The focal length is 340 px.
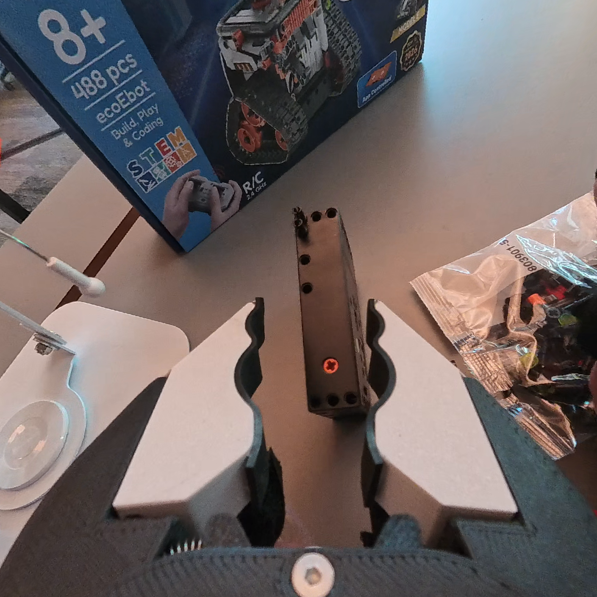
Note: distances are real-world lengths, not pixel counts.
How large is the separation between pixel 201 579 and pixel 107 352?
271mm

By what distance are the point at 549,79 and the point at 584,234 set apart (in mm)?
185

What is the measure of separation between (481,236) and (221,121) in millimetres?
206

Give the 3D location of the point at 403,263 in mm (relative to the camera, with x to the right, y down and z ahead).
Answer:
(75, -23, 245)

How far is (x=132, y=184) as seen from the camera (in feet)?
0.849

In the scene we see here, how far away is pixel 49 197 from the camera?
0.459 metres

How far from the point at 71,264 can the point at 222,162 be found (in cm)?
19.7

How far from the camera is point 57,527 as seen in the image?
56mm

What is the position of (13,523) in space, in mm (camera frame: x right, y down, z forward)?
(-185, 149, 215)

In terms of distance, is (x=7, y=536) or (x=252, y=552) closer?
(x=252, y=552)

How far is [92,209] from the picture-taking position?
41.2 centimetres

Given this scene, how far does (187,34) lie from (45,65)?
81mm

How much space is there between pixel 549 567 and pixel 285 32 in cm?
32.1

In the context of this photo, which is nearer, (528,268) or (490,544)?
(490,544)

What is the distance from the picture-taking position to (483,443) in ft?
0.224

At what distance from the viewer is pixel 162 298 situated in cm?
29.8

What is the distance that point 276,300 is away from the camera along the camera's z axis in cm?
26.1

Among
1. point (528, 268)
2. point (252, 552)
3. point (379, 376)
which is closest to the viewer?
point (252, 552)

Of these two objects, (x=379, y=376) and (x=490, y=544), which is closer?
(x=490, y=544)

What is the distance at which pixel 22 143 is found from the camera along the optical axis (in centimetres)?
267.8

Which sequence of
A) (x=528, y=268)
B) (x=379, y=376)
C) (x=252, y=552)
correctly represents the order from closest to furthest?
1. (x=252, y=552)
2. (x=379, y=376)
3. (x=528, y=268)

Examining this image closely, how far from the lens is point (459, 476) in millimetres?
62

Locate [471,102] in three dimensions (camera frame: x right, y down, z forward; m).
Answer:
(0.155, -0.170, 0.321)
